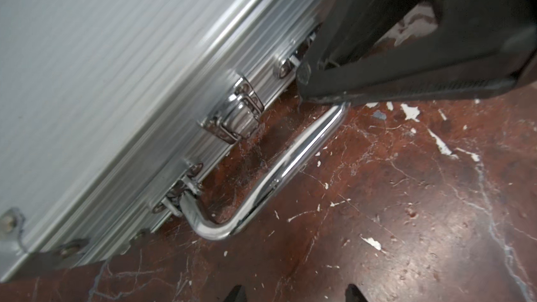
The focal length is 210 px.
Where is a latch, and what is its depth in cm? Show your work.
Pixel: (233, 122)
Edges: (219, 137), (255, 93)
Span in the image = √((255 − 219)² + (137 − 93)²) = 57 px
Real span ≈ 2.8 cm
Distance from the camera = focal length × real span / span in the image = 210 × 2.8 / 57 = 10.3 cm
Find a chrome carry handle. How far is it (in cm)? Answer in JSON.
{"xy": [320, 131], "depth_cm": 10.3}
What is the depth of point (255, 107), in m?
0.112
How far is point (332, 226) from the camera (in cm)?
14.0
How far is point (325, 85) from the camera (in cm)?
9.5
